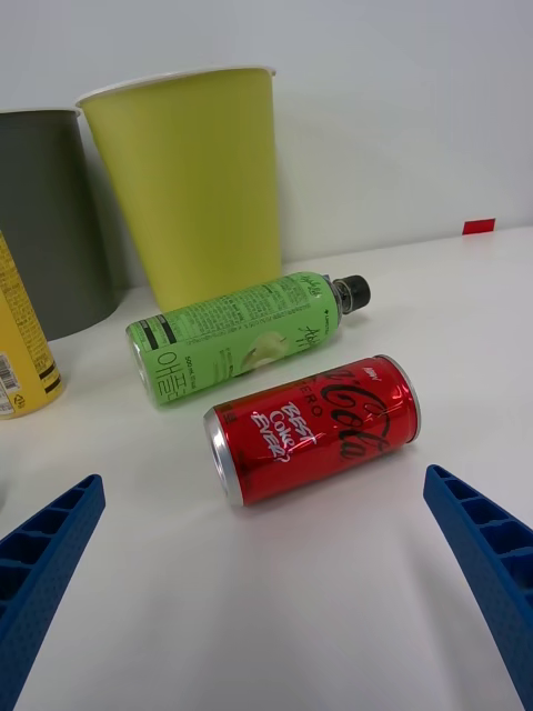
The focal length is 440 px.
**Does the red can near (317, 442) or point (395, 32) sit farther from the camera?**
Point (395, 32)

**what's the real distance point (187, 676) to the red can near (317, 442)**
Around 0.106 meters

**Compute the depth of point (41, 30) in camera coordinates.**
Around 0.497 meters

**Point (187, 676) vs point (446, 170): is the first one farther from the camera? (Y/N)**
N

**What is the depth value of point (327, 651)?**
Around 0.159 meters

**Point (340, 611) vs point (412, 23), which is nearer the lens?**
Point (340, 611)

